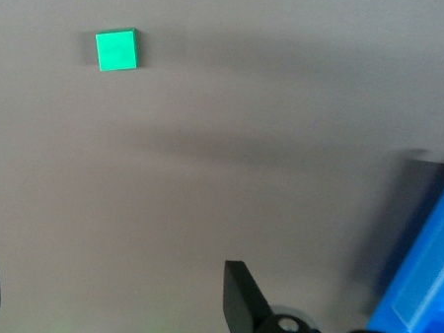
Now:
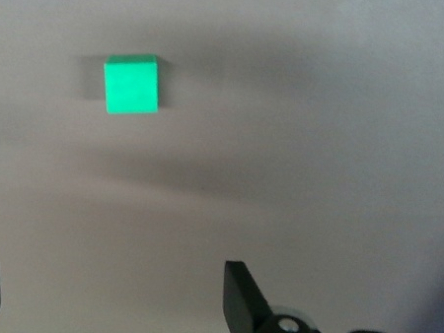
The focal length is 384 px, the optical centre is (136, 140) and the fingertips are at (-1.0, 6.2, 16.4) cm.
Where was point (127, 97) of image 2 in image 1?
[113, 58]
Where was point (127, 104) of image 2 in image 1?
[114, 63]
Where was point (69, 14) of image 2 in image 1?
[68, 1]
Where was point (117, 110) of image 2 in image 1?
[107, 68]
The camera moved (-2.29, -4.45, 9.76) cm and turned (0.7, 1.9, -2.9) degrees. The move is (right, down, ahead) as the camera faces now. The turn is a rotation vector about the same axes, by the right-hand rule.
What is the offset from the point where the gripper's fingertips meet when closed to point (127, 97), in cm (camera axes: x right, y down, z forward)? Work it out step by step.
Same point in image 1: (113, 58)
Lens distortion: small
Without the rotation = (113, 58) rotated by (-0.7, -1.9, 2.9) degrees = (104, 61)
Shift in y = 61 - 97 = -36 px
Pixels from centre = 61 - 140 = -79 px
Depth = (focal length * move down - pixels from centre * move ahead) / shift = (384 * (-4.45) - (-79) * 9.76) / (-36) = (-1708.8 - (-771.04)) / (-36) = -937.76 / (-36) = 26.0 cm
Right of the camera = (x - centre x) * depth / focal length = (127 - 136) * 26.0 / 384 = -0.6 cm
Down from the camera = (y - centre y) * depth / focal length = (97 - 140) * 26.0 / 384 = -2.9 cm
From the fingertips = (right, down, depth) - fingertips = (-0.6, -2.9, 26.0) - (-1.0, 6.2, 16.4) = (0.4, -9.1, 9.6) cm
Is that point where the fingertips would close? no
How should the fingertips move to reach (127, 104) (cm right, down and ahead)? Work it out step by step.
Same point in image 1: (114, 63)
Lens distortion: small
Without the rotation = (114, 63) rotated by (-0.7, -1.9, 2.9) degrees = (105, 66)
Shift in y = 66 - 104 = -38 px
Pixels from centre = 66 - 140 = -74 px
Depth = (focal length * move down - pixels from centre * move ahead) / shift = (384 * (-4.45) - (-74) * 9.76) / (-38) = (-1708.8 - (-722.24)) / (-38) = -986.56 / (-38) = 26.0 cm
Right of the camera = (x - centre x) * depth / focal length = (127 - 136) * 26.0 / 384 = -0.6 cm
Down from the camera = (y - centre y) * depth / focal length = (104 - 140) * 26.0 / 384 = -2.4 cm
From the fingertips = (right, down, depth) - fingertips = (-0.6, -2.4, 26.0) - (-1.0, 6.2, 16.4) = (0.4, -8.6, 9.6) cm
Is that point where the fingertips would close? no
